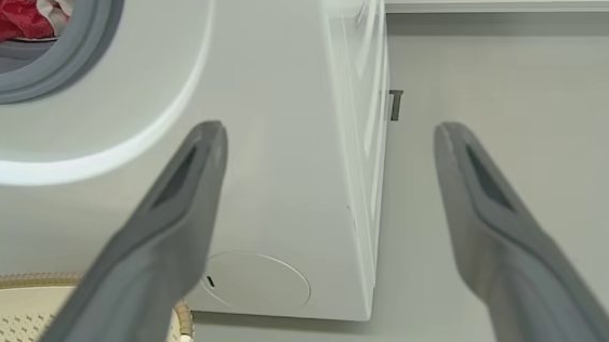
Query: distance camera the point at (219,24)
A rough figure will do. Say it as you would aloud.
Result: Thirteen inches.
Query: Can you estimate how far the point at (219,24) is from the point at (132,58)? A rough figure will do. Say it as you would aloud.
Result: Three inches.
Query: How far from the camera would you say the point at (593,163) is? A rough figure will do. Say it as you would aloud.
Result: Twenty-seven inches.
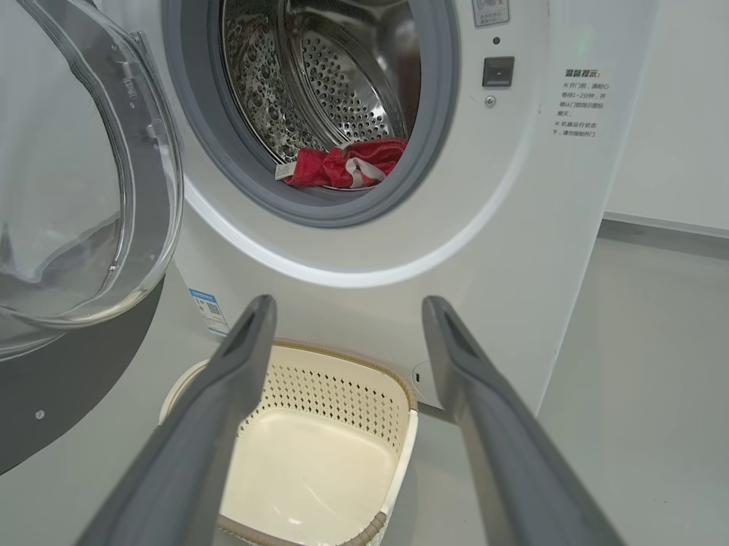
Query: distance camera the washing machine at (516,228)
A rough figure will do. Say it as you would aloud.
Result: Thirteen inches.
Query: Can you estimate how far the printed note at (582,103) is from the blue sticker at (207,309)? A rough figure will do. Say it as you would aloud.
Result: Twenty-four inches.
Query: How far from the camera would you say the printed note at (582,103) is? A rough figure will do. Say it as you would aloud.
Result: Ten inches.
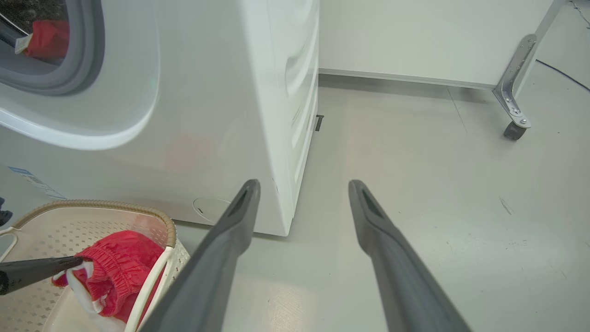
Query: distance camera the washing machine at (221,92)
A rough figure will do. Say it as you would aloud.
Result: Eight inches.
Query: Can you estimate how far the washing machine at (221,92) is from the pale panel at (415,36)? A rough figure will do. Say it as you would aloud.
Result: Twenty-six inches.
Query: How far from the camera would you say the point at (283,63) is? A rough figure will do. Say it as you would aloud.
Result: Ten inches.
